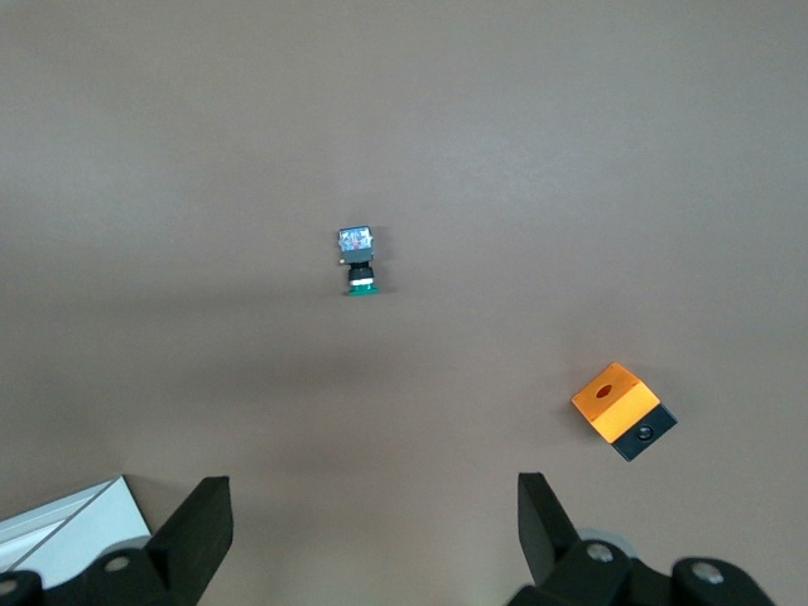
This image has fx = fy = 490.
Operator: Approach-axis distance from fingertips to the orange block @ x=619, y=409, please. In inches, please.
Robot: 14.0in
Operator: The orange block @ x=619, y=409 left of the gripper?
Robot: No
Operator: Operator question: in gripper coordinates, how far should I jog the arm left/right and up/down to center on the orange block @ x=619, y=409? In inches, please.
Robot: 9.7in right, 3.8in down
